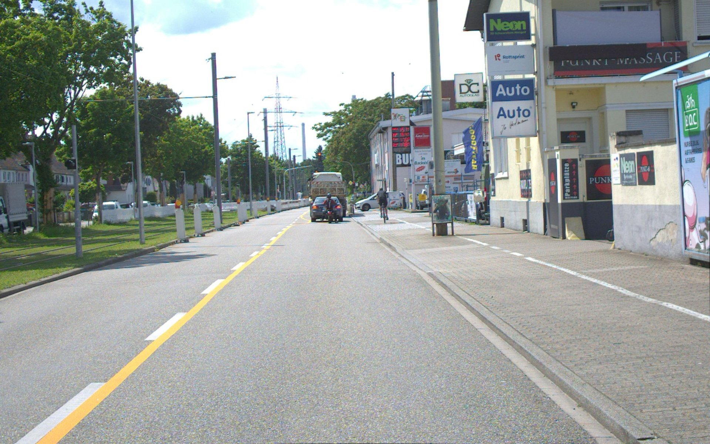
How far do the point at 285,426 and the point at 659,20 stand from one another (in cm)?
2780

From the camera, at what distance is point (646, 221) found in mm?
23855

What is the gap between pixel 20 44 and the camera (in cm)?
5439

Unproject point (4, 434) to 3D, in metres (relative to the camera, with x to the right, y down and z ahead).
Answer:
(-2.26, 1.40, 8.23)

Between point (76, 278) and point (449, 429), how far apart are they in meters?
18.1

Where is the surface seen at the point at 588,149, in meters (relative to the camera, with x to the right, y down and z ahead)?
(5.83, -1.67, 31.27)

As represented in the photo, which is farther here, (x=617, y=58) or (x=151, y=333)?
(x=617, y=58)

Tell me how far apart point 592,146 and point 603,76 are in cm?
196

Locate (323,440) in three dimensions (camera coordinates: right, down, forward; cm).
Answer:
(-18, 139, 796)

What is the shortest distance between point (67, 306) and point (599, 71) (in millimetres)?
19579

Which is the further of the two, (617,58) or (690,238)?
(617,58)

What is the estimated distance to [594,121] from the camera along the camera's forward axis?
116 feet

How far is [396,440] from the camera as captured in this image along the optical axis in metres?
8.03

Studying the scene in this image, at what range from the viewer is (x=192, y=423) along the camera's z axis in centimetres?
854

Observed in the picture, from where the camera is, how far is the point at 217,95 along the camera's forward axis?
74923 millimetres

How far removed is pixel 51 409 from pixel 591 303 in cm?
856

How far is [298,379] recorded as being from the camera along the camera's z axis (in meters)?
10.5

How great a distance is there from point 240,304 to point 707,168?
7.61m

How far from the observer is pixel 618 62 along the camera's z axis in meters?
33.8

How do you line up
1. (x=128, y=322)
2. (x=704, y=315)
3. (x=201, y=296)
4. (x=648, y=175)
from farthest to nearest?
(x=648, y=175), (x=201, y=296), (x=128, y=322), (x=704, y=315)

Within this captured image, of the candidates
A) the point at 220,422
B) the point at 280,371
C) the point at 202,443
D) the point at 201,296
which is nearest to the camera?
the point at 202,443

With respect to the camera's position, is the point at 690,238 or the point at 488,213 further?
the point at 488,213

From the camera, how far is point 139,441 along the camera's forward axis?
798 cm
